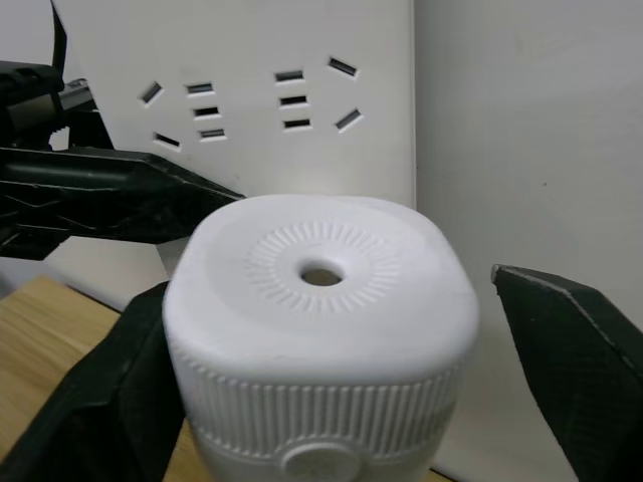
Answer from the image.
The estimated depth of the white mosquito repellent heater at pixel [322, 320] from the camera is 2.5in.
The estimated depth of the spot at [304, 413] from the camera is 2.4in.
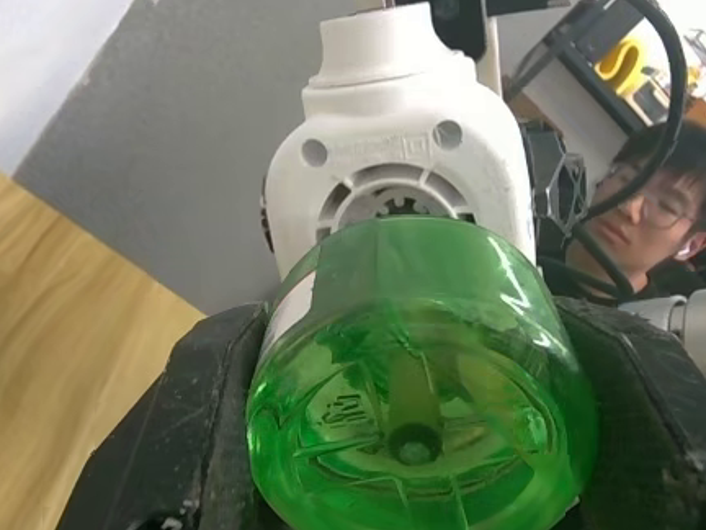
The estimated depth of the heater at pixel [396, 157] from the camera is 4.9in.
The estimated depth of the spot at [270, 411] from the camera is 3.1in.
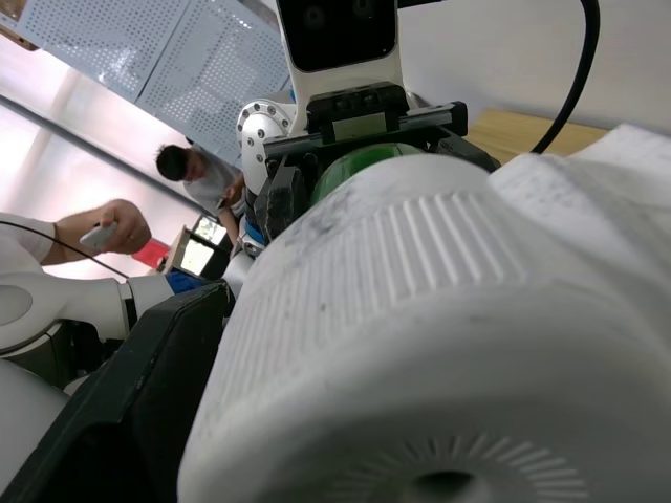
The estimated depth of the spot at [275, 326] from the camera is 2.5in.
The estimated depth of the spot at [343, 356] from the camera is 2.0in.
